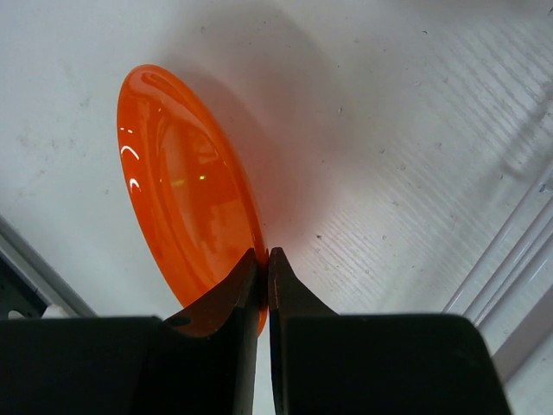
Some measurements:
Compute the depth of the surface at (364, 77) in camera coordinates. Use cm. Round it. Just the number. 17
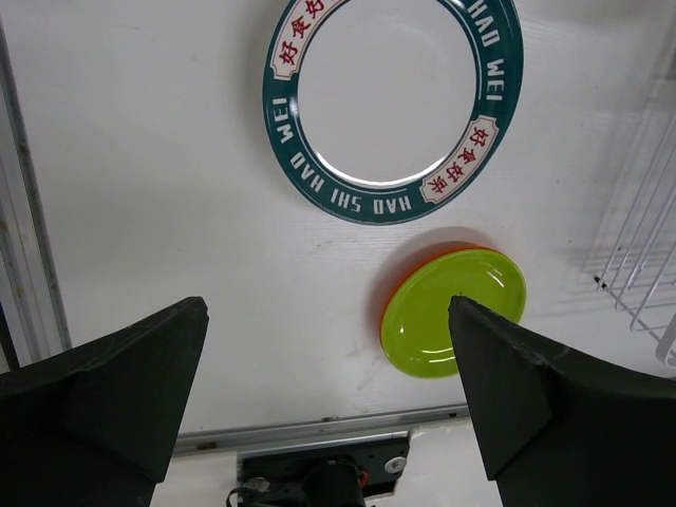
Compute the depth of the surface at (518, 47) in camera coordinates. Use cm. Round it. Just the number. 28
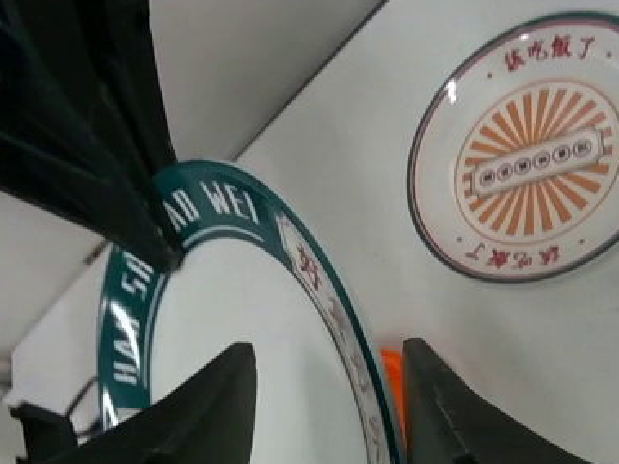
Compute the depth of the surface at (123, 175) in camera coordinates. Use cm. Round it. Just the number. 21
